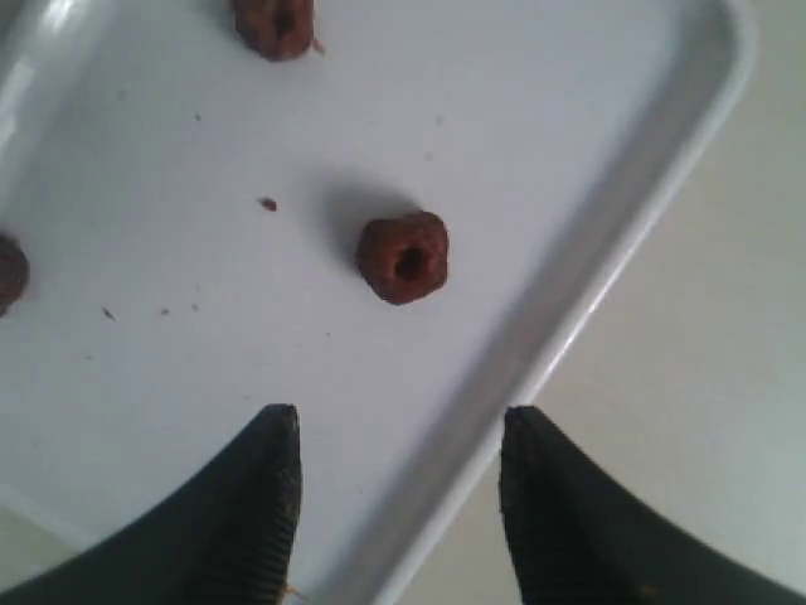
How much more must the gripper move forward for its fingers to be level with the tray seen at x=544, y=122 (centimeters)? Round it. I'd say 10 cm.
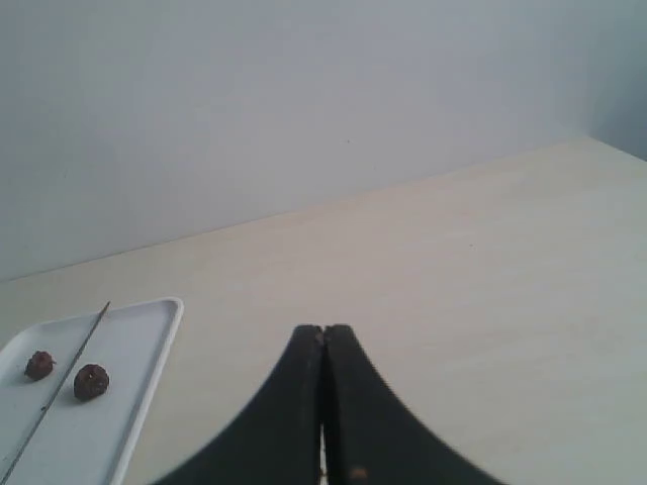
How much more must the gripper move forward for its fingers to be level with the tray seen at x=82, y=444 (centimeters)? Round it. I'd say 20 cm.
